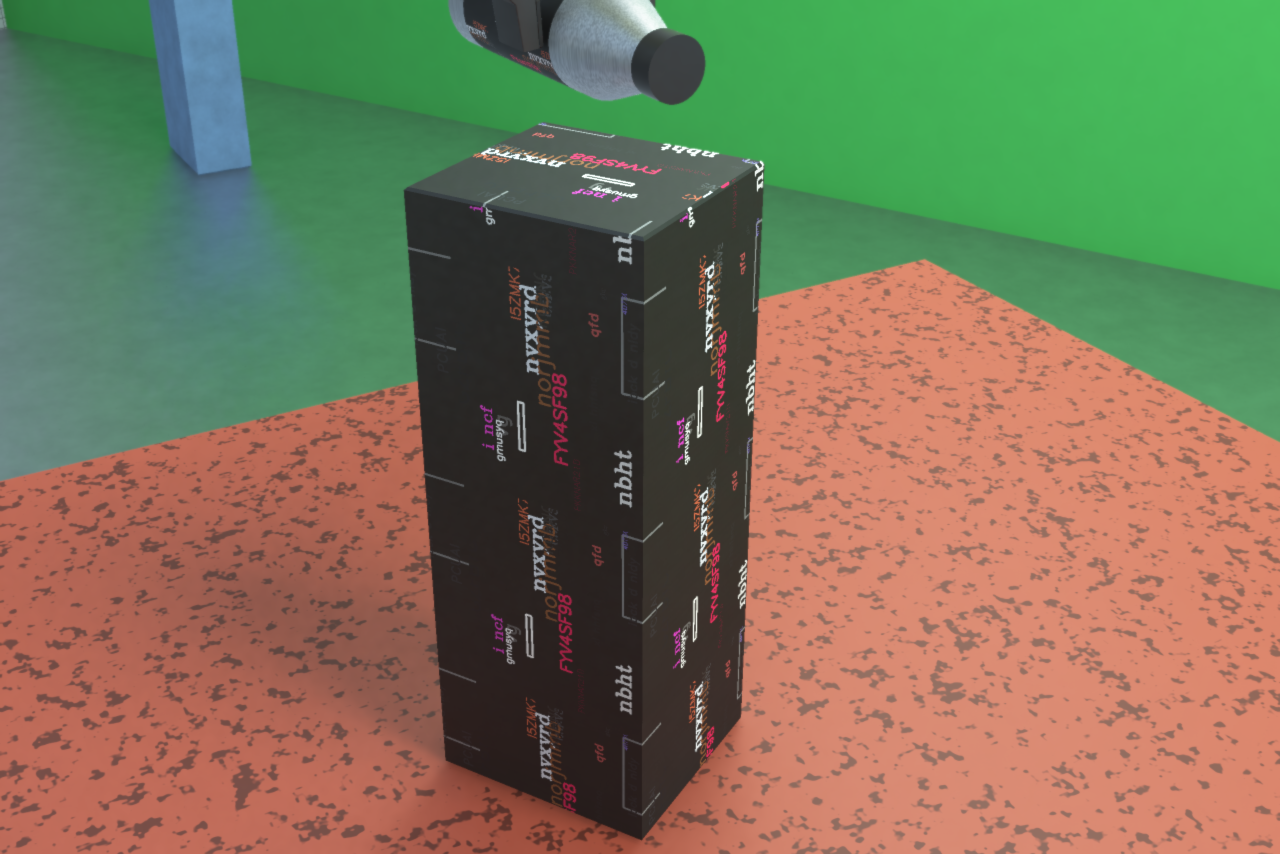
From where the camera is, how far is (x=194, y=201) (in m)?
3.126

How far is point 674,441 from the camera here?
1.394ft

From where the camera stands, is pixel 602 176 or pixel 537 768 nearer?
pixel 602 176

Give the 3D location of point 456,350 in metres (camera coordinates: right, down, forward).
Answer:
(-0.051, -0.021, 0.428)

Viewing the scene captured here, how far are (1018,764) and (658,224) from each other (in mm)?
232

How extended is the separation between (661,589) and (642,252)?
0.351 ft

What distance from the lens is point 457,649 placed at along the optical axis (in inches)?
18.90

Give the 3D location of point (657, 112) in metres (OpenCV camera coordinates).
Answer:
(0.037, -0.669, 3.299)

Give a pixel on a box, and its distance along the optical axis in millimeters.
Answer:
(588, 458), 420 millimeters

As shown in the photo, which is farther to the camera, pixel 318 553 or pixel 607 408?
pixel 318 553

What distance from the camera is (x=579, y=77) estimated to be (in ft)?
2.246

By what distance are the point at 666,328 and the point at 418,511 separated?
267mm

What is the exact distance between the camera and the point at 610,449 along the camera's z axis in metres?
0.415

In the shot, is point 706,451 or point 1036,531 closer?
point 706,451

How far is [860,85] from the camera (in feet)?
9.910

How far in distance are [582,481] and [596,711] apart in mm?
78

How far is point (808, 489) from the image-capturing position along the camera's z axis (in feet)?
2.168

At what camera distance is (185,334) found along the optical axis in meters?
2.569
